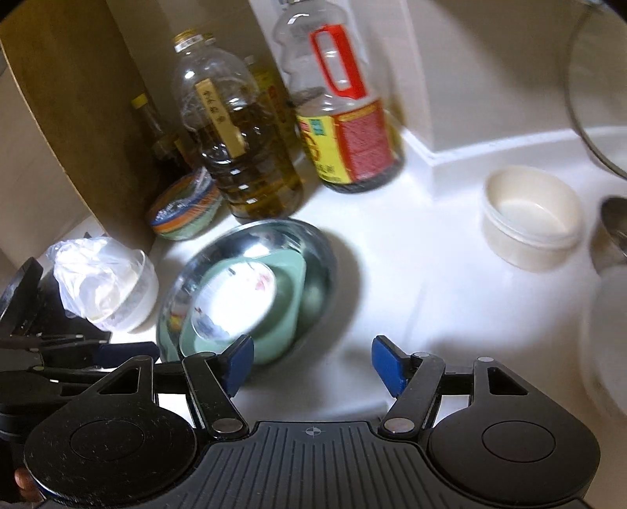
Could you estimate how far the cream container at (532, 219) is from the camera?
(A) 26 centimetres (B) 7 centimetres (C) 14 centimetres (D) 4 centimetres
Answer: A
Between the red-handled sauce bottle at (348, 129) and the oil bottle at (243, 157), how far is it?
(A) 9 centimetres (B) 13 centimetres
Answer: B
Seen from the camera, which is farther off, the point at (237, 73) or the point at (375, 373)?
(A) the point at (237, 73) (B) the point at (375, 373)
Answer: A
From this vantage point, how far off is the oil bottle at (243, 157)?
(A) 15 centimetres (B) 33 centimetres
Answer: B
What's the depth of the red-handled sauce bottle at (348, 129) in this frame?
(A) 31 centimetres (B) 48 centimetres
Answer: A
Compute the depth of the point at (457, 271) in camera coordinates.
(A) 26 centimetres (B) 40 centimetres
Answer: A
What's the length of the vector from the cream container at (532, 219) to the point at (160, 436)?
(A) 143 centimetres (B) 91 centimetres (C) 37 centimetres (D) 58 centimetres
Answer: C
